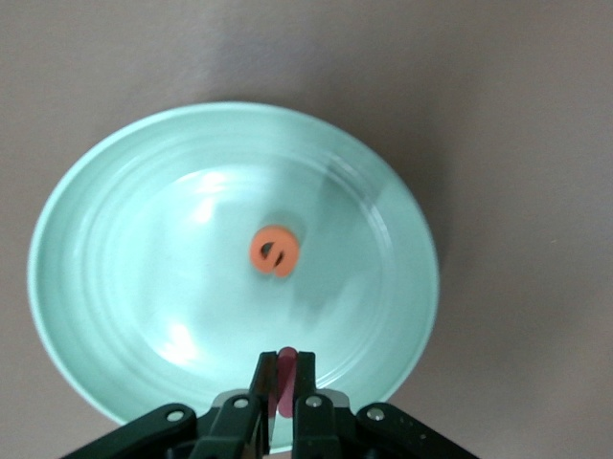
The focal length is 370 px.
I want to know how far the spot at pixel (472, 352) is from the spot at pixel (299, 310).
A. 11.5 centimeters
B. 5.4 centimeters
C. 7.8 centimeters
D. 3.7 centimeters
A. 11.5 centimeters
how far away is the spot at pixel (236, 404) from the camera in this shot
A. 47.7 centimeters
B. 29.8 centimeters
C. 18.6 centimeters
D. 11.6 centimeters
D. 11.6 centimeters
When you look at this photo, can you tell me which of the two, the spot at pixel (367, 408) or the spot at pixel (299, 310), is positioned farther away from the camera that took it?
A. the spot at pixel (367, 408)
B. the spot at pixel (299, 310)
B. the spot at pixel (299, 310)
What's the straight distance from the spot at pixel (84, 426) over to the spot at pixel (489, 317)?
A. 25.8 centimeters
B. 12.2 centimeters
A. 25.8 centimeters
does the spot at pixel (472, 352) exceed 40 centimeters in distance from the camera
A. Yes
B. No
B. No
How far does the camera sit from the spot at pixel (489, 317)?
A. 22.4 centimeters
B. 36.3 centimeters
A. 22.4 centimeters
